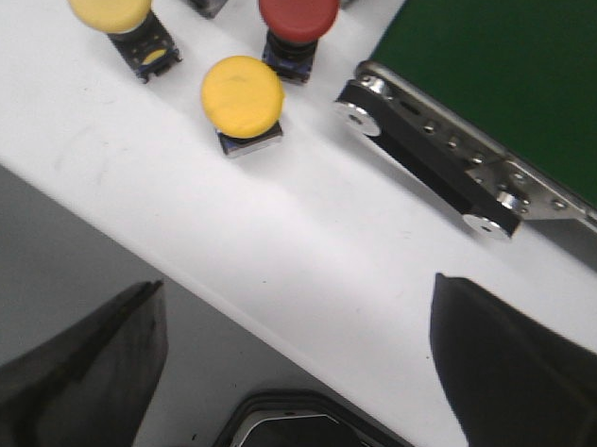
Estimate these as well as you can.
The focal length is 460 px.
sensor-to-surface at (119, 156) distance	11 in
sensor-to-surface at (291, 64) distance	10 in
sensor-to-surface at (79, 433) distance	3 in
sensor-to-surface at (363, 54) distance	11 in
sensor-to-surface at (511, 415) distance	3 in
sensor-to-surface at (529, 408) distance	3 in
